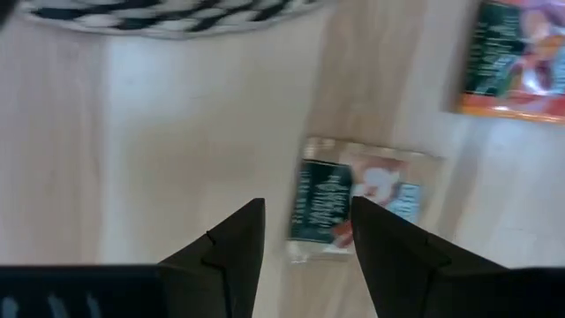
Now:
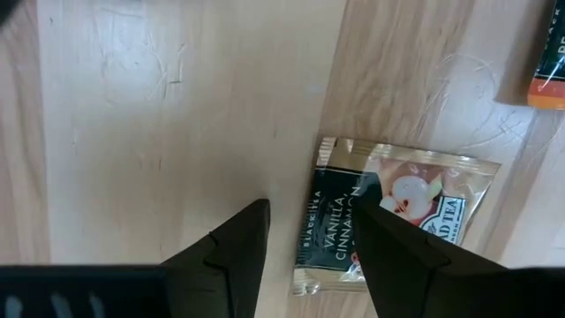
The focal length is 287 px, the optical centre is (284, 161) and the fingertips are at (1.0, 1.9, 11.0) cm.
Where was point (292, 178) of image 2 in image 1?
[285, 169]
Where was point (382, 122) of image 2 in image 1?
[354, 126]
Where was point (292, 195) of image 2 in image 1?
[285, 182]
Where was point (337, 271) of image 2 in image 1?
[323, 243]
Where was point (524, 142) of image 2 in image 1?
[463, 141]
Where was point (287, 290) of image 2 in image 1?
[283, 258]
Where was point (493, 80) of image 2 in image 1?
[435, 95]
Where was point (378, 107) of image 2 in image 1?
[350, 115]
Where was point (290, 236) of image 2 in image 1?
[285, 214]
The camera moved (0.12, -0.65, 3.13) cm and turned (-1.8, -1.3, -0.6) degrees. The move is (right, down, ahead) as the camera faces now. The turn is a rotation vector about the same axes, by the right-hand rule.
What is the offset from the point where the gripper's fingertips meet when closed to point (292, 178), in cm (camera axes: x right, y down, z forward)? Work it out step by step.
In image 1: (285, 169)
Lens distortion: small
With the camera's turn undone = (285, 169) rotated by (1.8, 1.3, 0.6) degrees = (291, 160)
Disparity in y = 160 - 178 = -18 px
Pixels from centre = 160 - 161 = -1 px
Depth = (focal length * move down - pixels from centre * move ahead) / disparity = (287 * (-0.65) - (-1) * 3.13) / (-18) = (-186.55 - (-3.13)) / (-18) = -183.42 / (-18) = 10.2 cm
Right of the camera = (x - centre x) * depth / focal length = (292 - 284) * 10.2 / 287 = 0.3 cm
Down from the camera = (y - centre y) * depth / focal length = (178 - 161) * 10.2 / 287 = 0.6 cm
From the fingertips = (right, down, depth) - fingertips = (0.3, 0.6, 10.2) - (1.0, 1.9, 11.0) = (-0.7, -1.3, -0.8) cm
Between the fingers? maybe
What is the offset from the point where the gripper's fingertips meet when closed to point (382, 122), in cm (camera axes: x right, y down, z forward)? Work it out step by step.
In image 1: (354, 126)
Lens distortion: small
With the camera's turn undone = (354, 126) rotated by (1.8, 1.3, 0.6) degrees = (362, 117)
Disparity in x = 362 - 382 = -20 px
Pixels from centre = 362 - 284 = 78 px
Depth = (focal length * move right - pixels from centre * move ahead) / disparity = (287 * 0.12 - 78 * 3.13) / (-20) = (34.44 - 244.14) / (-20) = -209.7 / (-20) = 10.5 cm
Right of the camera = (x - centre x) * depth / focal length = (382 - 284) * 10.5 / 287 = 3.6 cm
Down from the camera = (y - centre y) * depth / focal length = (122 - 161) * 10.5 / 287 = -1.4 cm
From the fingertips = (right, down, depth) - fingertips = (3.6, -1.4, 10.5) - (1.0, 1.9, 11.0) = (2.6, -3.3, -0.5) cm
Between the fingers? no
